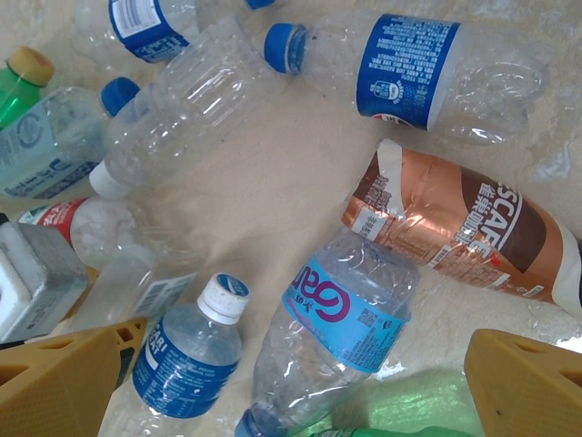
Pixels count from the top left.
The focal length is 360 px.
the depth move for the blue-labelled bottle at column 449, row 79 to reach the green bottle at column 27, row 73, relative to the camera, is farther
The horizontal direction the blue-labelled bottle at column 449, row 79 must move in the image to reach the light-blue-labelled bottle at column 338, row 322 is left.
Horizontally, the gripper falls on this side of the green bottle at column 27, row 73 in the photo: right
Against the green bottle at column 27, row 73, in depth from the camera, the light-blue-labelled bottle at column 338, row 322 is closer.
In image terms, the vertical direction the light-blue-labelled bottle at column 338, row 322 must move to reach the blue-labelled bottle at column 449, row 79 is up.
